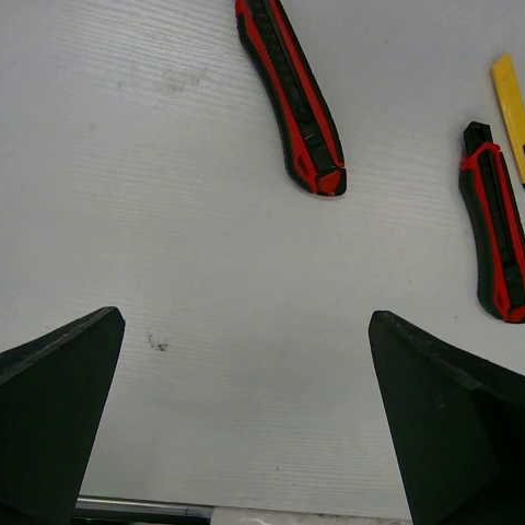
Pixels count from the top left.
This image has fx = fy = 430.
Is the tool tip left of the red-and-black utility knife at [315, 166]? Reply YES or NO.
YES
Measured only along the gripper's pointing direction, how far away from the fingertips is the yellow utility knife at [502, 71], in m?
0.212 metres
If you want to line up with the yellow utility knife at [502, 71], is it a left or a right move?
right
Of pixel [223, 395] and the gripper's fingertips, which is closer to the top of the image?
the gripper's fingertips
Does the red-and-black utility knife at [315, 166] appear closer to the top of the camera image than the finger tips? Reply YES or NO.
YES
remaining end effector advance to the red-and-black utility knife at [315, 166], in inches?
6.1 inches
